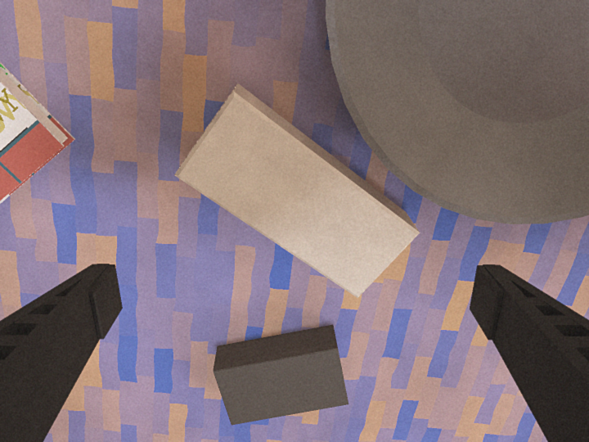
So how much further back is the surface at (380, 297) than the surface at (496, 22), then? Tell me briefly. Roughly 2.0 inches.
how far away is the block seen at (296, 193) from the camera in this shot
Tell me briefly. Depth: 7.0 inches.
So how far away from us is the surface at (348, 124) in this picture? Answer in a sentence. The surface at (348, 124) sits about 7.6 inches away.
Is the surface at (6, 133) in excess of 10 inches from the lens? No
